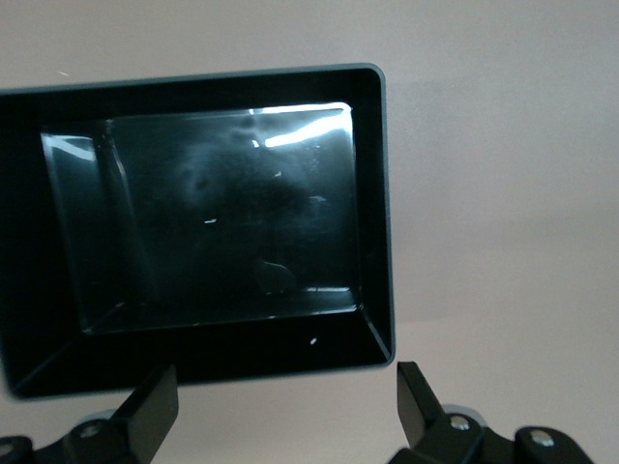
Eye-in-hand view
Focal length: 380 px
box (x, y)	<213, 232>
